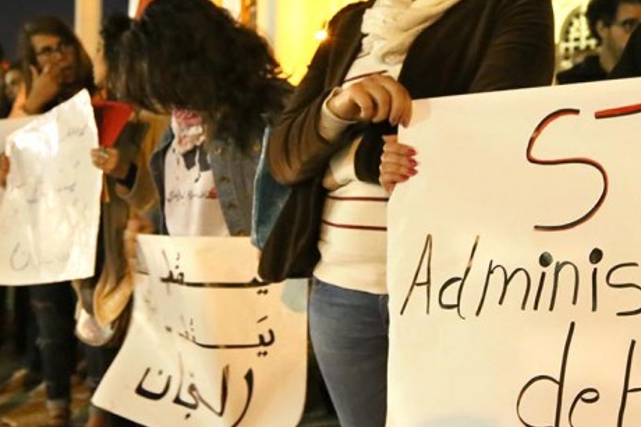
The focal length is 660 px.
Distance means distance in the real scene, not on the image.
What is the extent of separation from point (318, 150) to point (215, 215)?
785 mm

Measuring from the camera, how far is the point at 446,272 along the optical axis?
120 centimetres

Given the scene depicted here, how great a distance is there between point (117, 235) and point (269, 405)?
3.55 ft

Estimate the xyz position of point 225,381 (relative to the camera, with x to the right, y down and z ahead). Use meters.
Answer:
(-0.25, 0.45, 1.87)

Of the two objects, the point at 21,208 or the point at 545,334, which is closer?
the point at 545,334

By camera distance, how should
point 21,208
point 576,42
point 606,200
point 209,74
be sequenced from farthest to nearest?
1. point 576,42
2. point 21,208
3. point 209,74
4. point 606,200

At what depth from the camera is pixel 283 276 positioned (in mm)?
1444

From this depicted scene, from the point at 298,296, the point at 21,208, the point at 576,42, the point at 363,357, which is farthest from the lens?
the point at 576,42

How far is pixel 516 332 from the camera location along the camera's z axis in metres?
1.13

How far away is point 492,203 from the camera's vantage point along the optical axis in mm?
1160

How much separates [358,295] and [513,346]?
1.15ft

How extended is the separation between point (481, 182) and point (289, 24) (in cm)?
1561

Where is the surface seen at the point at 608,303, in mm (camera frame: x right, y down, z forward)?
(468, 145, 1028)

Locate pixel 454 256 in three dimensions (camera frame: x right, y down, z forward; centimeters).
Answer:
(25, 8, 119)

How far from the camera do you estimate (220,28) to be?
2016 mm

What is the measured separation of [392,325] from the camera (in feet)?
4.10

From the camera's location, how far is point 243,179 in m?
1.95

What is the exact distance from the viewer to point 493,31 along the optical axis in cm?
126

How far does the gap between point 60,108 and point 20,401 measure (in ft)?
6.14

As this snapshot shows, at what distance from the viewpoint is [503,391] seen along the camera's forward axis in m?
1.13

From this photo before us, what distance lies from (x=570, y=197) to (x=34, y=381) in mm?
3678

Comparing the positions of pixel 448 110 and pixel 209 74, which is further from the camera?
pixel 209 74

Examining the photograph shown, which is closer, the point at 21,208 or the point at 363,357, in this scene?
the point at 363,357
